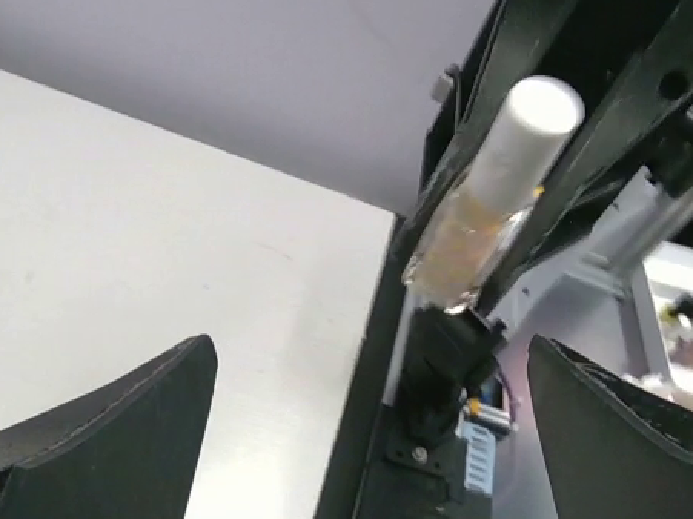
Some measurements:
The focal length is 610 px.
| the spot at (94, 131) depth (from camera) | 78 centimetres |
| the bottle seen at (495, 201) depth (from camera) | 14 centimetres |
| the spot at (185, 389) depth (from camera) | 13 centimetres |
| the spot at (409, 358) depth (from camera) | 62 centimetres |
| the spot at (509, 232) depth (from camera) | 15 centimetres |
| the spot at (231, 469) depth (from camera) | 55 centimetres |
